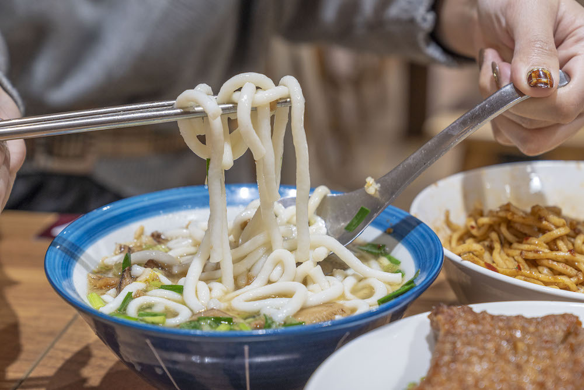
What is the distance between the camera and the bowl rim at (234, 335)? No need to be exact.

284 millimetres from the camera.

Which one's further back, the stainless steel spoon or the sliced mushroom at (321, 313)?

The stainless steel spoon.

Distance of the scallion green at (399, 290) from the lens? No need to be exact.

333 millimetres or so.

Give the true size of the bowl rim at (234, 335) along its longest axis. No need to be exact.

148 millimetres.

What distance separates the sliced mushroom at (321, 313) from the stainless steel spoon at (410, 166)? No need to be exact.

My estimate is 94 millimetres.

